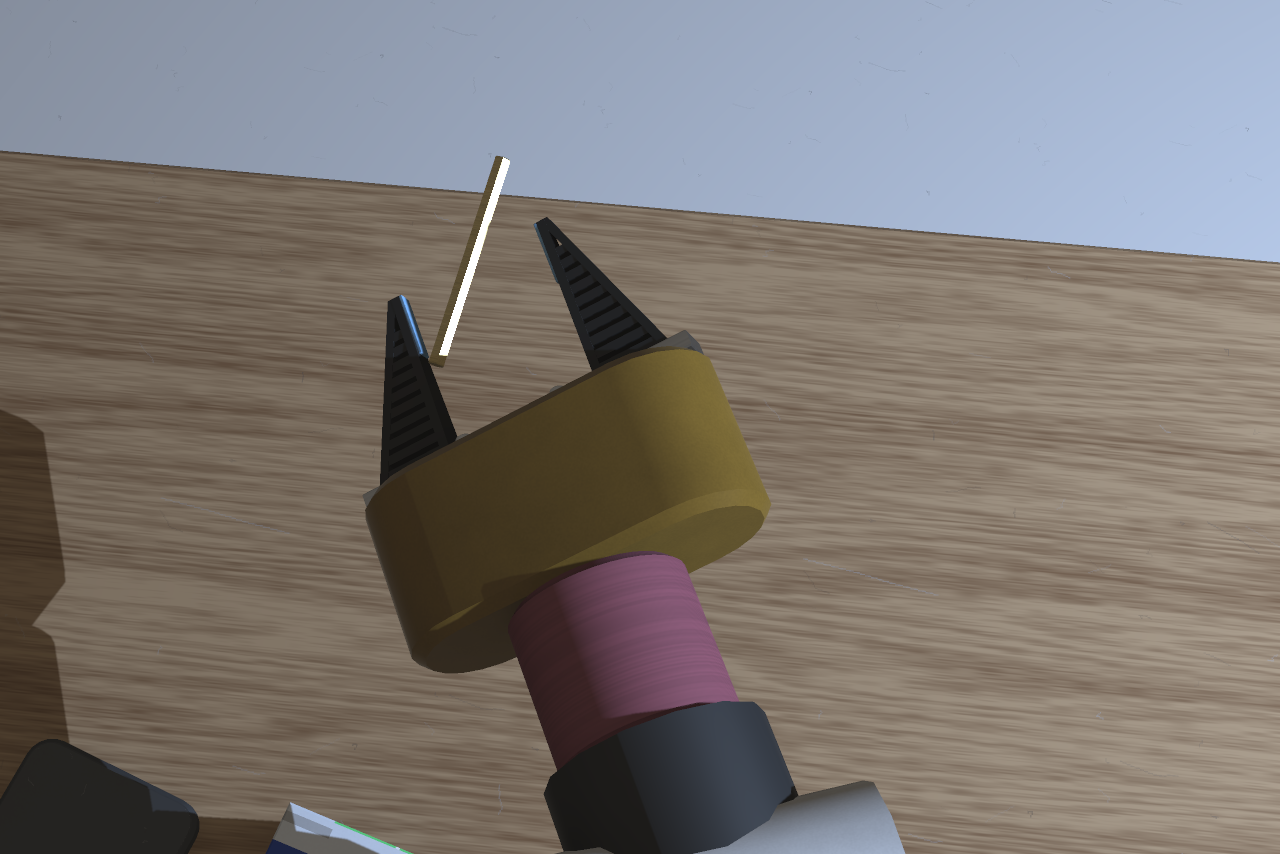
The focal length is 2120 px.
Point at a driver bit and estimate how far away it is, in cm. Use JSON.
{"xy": [469, 262], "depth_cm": 70.5}
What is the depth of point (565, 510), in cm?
64.0
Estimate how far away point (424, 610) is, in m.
0.649
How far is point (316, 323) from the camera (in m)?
0.855
